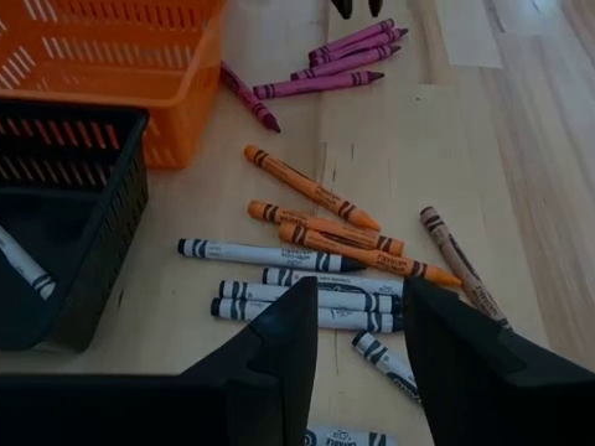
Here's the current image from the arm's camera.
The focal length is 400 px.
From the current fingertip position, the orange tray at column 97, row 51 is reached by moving 17 centimetres left, 7 centimetres up and 20 centimetres forward.
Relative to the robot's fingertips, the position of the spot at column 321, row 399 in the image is lower.
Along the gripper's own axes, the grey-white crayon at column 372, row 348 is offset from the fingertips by 1 centimetre right, 5 centimetres down and 5 centimetres forward.
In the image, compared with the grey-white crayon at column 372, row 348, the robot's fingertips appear higher.
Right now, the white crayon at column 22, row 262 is 17 centimetres from the gripper tips.
